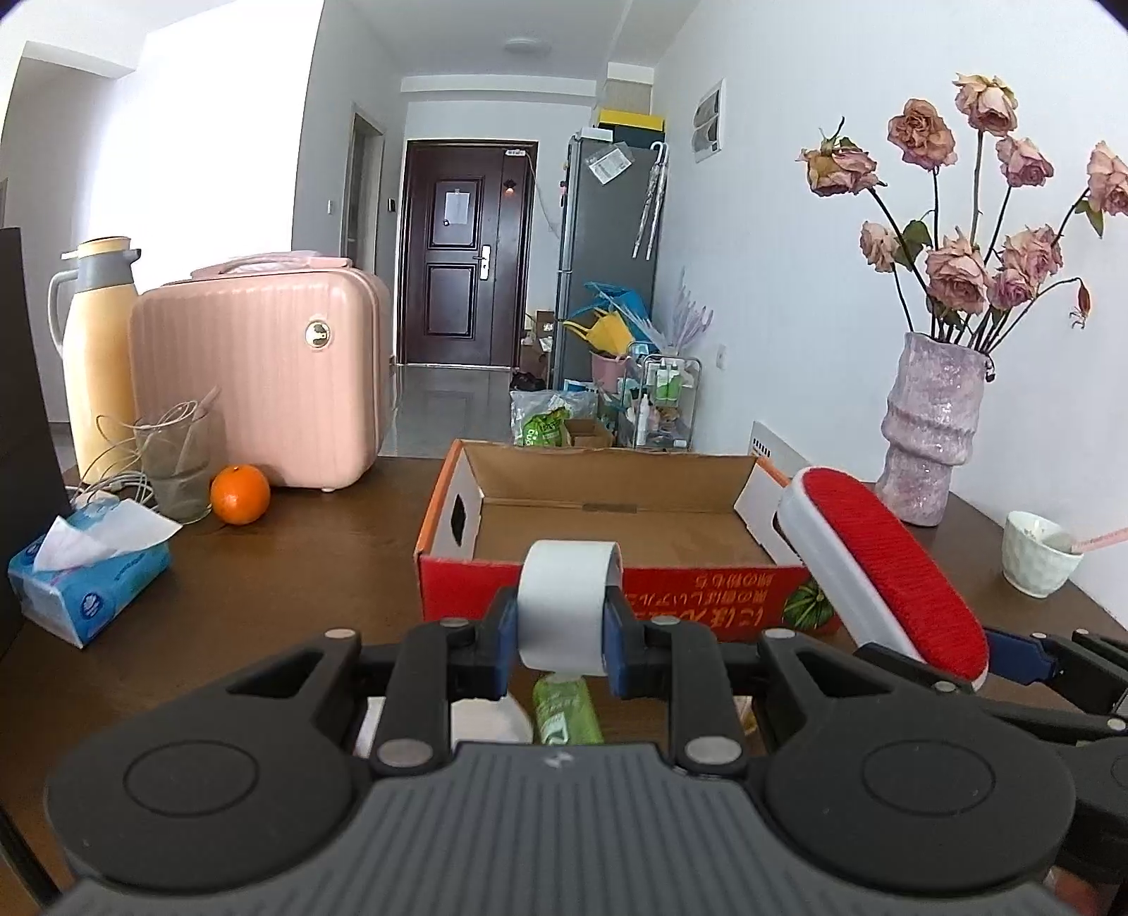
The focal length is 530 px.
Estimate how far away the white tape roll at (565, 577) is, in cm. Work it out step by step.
Real size: about 3.6 cm
Opposite edges: (566, 673), (571, 541)
Size in the image = sqrt((571 - 566)^2 + (673 - 541)^2) = 132 px
Depth = focal length * real size / size in the image = 530 * 3.6 / 132 = 14.5 cm
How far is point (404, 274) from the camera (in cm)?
448.1
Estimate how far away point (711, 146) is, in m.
1.905
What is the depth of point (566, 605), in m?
0.128
